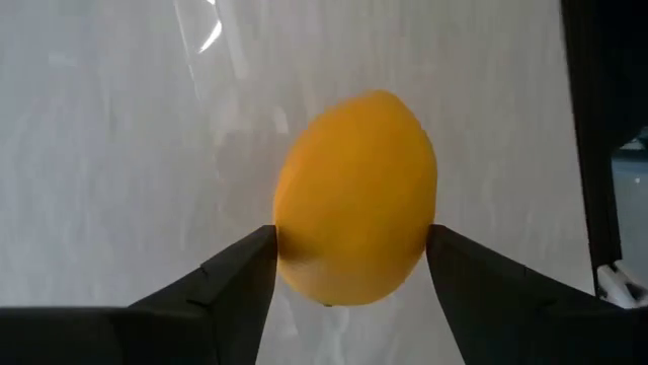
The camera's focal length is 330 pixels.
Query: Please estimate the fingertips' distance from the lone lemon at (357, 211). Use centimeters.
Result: 1.4 centimeters
